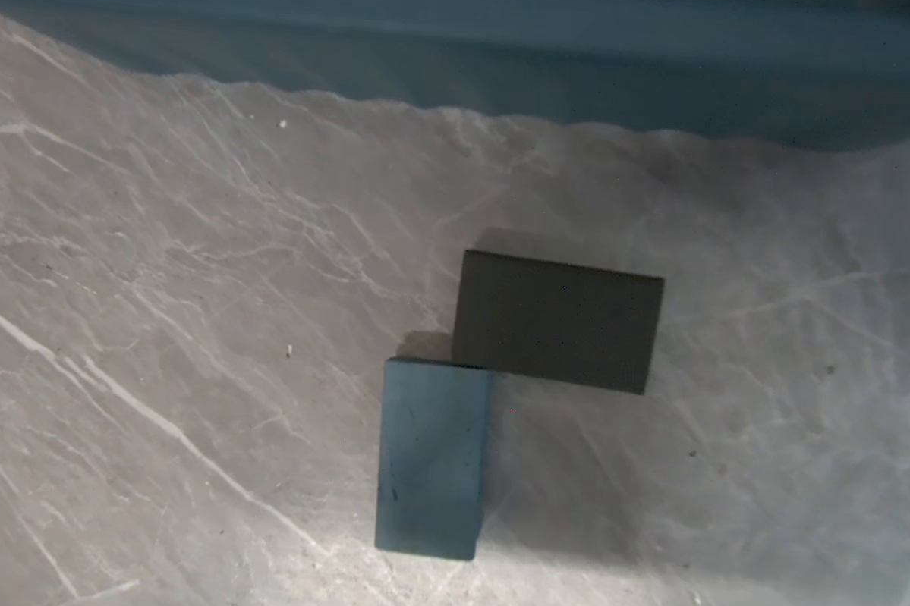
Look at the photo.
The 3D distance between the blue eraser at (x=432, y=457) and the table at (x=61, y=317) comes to 0.11 m.
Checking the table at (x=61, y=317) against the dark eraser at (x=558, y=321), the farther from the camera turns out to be the table.
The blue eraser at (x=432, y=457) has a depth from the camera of 0.12 m.
